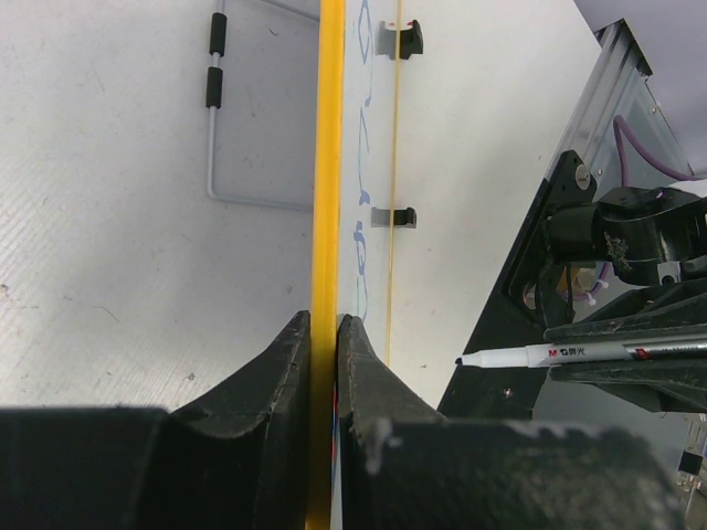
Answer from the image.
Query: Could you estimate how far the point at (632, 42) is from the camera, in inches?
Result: 25.2 inches or so.
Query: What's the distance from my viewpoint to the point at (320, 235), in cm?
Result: 12.0 centimeters, roughly.
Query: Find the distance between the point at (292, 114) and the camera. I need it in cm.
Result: Estimated at 36.4 centimeters.
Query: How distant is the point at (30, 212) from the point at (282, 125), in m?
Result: That's roughly 0.177 meters.
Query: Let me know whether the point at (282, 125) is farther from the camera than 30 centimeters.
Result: yes
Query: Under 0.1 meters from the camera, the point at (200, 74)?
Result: no
